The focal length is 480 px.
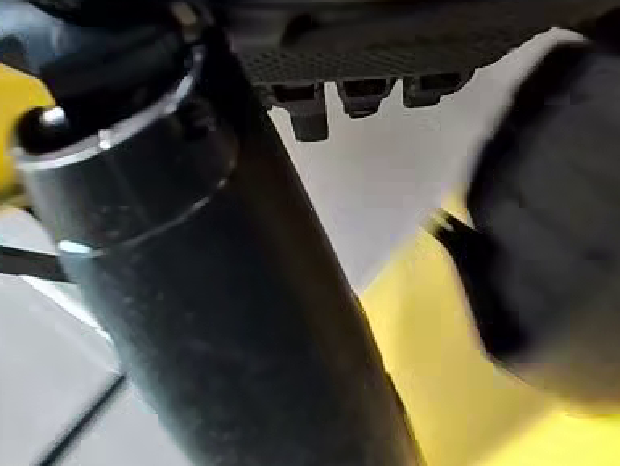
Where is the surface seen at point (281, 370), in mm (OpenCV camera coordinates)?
(-4, 19, 68)

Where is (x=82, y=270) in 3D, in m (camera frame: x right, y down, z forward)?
(-0.029, 0.005, 0.062)

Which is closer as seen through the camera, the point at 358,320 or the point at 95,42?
the point at 95,42

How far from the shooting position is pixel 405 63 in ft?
0.237

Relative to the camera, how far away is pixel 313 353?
6.9 centimetres

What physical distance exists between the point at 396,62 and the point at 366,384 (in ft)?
0.163

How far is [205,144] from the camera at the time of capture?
0.181 feet

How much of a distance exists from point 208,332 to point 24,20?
1.68 inches

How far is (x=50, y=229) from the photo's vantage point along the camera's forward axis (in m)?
0.060

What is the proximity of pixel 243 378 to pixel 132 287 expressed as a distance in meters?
0.020

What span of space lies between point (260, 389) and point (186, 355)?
0.011 m

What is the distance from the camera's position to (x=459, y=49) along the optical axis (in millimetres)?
68

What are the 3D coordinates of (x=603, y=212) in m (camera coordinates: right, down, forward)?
(0.091, -0.007, 0.151)

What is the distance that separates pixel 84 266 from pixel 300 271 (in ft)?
0.089

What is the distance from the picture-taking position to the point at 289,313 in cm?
6.5

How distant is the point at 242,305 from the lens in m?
0.063

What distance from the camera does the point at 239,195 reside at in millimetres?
59

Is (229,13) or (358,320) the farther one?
(358,320)

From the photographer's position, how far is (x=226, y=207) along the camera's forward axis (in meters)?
0.058

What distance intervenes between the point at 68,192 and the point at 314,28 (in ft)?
0.115
